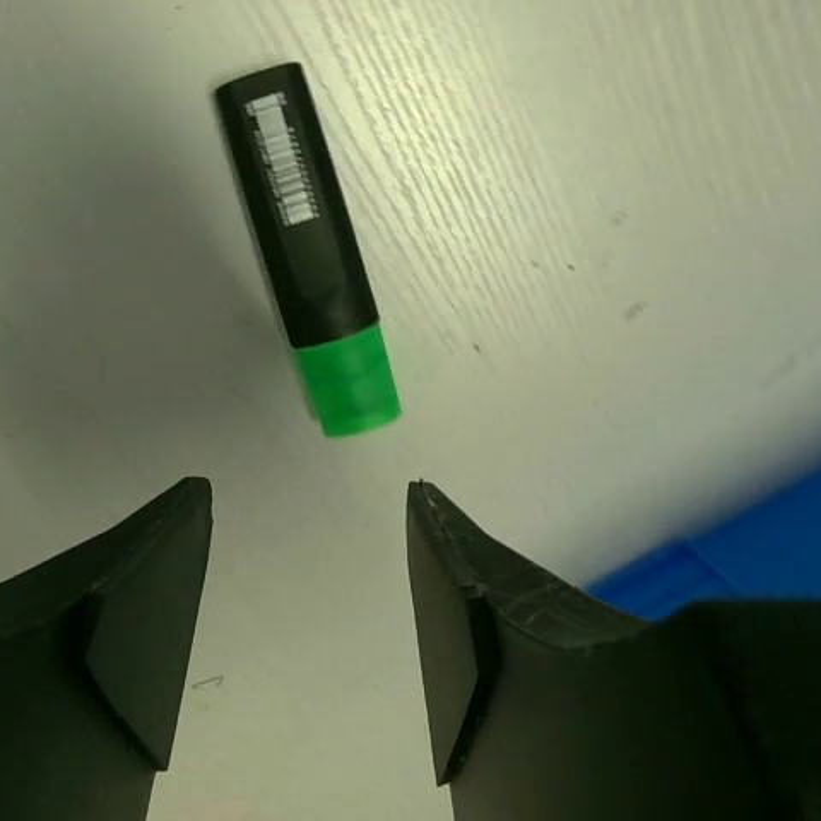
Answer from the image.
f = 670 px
On which side, left or right, of the fingers is the blue tray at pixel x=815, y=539? Answer in a sentence. Pretty sure it's right.
Given the gripper's current pointing direction, how far ahead of the fingertips is the green cap? Answer in a sentence. It's 2.2 in.
In this wrist-cam shot, is the green cap right of the fingers? Answer yes or no. yes
How far must the jaws travel forward to reach the level of the blue tray? Tell me briefly. About 1.2 in along the axis.
